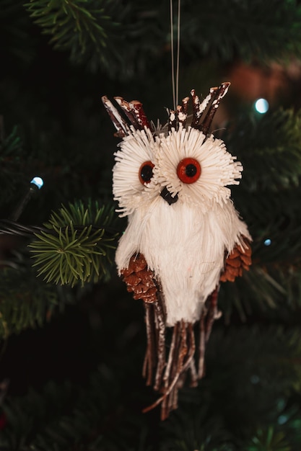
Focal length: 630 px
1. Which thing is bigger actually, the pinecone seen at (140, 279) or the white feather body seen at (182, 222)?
white feather body
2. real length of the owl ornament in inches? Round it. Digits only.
6
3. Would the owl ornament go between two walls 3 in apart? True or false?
True
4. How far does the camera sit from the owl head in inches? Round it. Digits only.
12
